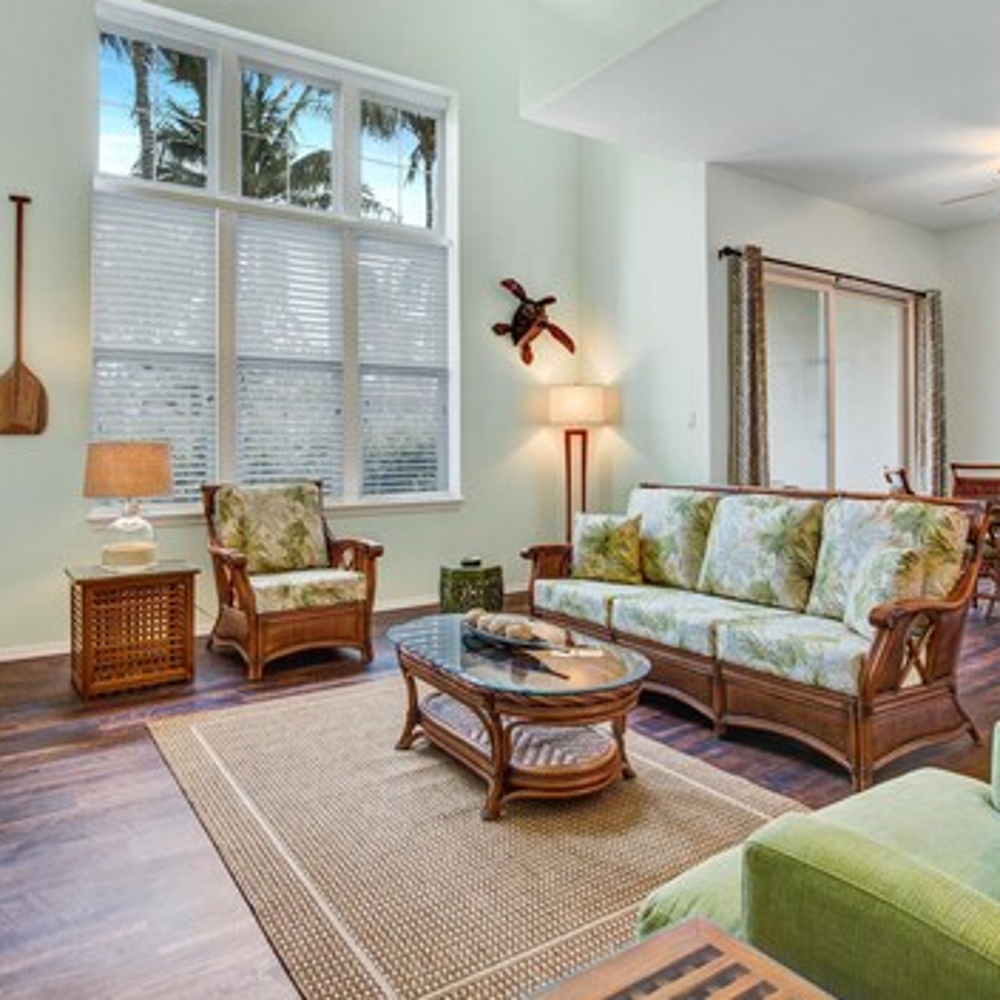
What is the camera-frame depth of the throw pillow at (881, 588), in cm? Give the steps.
Edge pixels: (842, 620), (919, 553)
Physical size across the view ≈ 36.4 cm
Size in pixels = √((919 − 842)² + (620 − 553)²) = 102 px
Focal length ≈ 800 px
Distance = focal length × physical size / size in pixels = 800 × 36.4 / 102 = 285.5 cm
